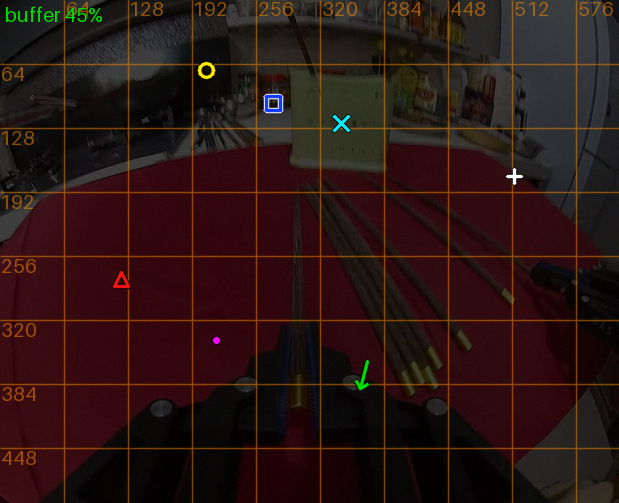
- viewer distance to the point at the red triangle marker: 7.6 inches
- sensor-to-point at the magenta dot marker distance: 6.2 inches
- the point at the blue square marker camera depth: 28.0 inches
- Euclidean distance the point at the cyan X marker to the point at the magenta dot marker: 11.8 inches
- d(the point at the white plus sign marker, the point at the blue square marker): 26.1 inches
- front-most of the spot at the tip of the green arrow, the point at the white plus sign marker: the spot at the tip of the green arrow
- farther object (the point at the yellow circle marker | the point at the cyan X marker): the point at the yellow circle marker
